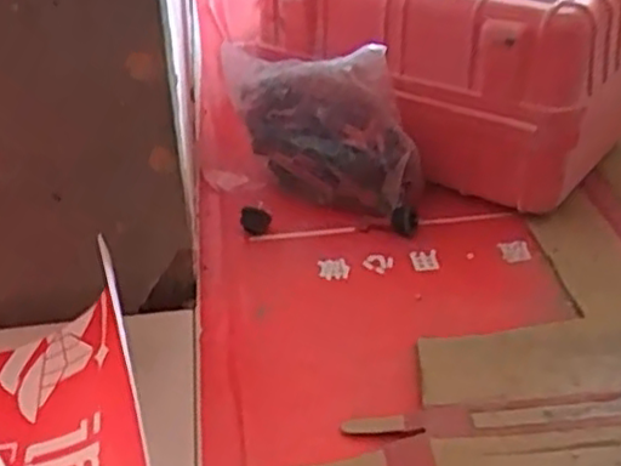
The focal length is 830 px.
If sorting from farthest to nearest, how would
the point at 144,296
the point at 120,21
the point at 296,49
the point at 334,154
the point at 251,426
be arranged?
the point at 296,49 > the point at 334,154 > the point at 144,296 > the point at 251,426 > the point at 120,21

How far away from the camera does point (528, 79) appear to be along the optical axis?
0.701m

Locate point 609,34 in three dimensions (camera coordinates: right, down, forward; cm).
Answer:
(24.3, -16.1, 69.3)

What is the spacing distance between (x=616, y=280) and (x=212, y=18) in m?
0.797

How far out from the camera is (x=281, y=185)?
2.720ft

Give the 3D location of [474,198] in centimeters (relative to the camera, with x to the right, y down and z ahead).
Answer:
(15.5, -3.3, 79.7)

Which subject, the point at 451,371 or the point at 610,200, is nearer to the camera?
the point at 451,371

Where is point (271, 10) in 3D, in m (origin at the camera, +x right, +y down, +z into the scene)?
(-0.040, -0.226, 0.844)

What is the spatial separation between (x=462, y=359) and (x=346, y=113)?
0.258 metres

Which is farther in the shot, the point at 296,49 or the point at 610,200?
the point at 296,49

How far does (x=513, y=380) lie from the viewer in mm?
610

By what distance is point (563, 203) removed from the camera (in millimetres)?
770

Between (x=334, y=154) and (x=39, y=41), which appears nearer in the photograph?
(x=39, y=41)

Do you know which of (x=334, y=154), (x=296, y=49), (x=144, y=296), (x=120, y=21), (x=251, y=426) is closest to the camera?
(x=120, y=21)

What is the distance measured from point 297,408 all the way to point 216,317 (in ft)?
0.416

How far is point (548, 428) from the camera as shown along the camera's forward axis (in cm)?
57.6

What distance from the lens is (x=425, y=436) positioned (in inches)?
22.64

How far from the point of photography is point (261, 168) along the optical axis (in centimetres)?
84.2

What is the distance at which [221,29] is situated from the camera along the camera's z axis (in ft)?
4.095

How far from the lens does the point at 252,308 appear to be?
2.328 feet

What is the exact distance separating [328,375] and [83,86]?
0.285 metres

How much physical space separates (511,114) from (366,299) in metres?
0.198
